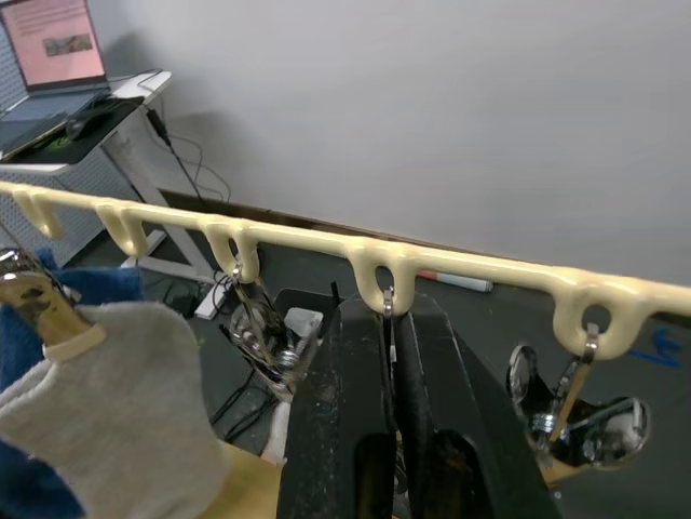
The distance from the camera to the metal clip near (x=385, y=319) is 85 millimetres.
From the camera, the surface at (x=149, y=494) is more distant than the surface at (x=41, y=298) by 79 millimetres.
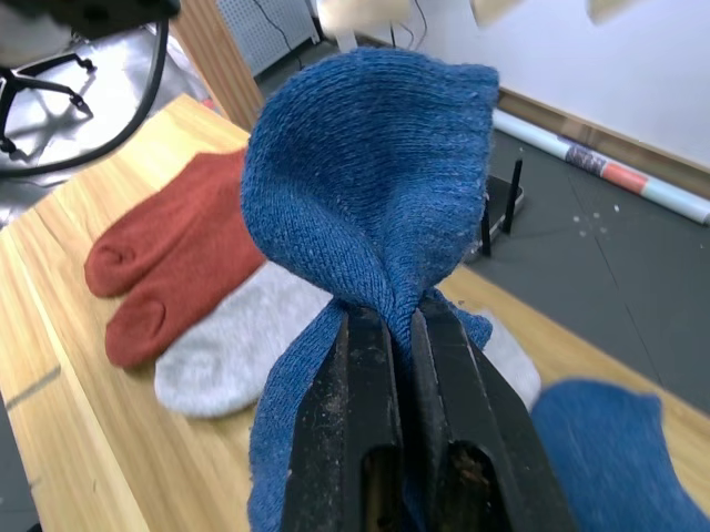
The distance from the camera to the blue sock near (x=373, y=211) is 106 millimetres.
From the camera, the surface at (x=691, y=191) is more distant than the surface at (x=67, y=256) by 604 millimetres.
